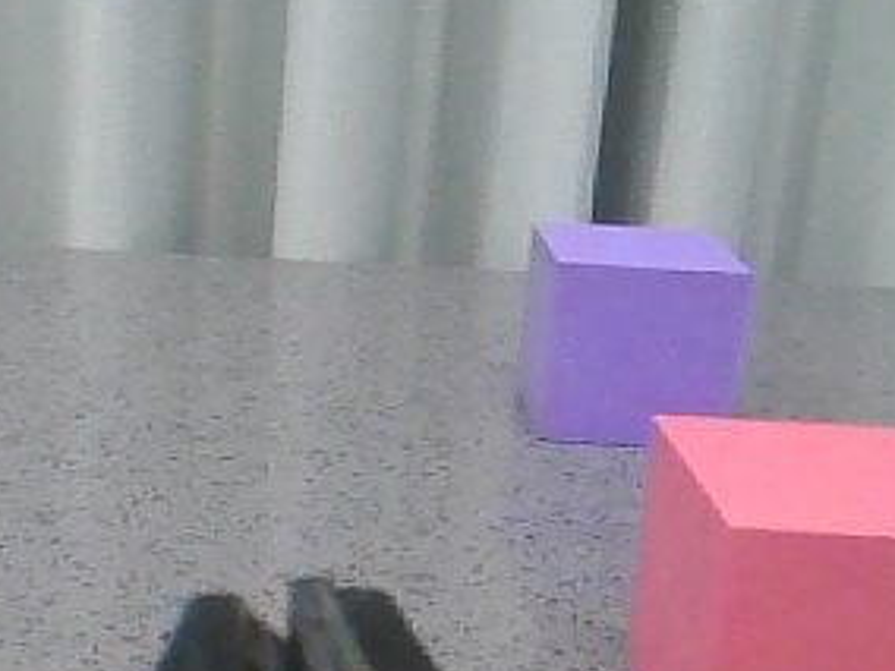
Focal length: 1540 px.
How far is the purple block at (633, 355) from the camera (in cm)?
52.3
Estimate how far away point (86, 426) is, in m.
0.488
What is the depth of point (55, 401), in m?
0.510
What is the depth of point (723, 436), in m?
0.330
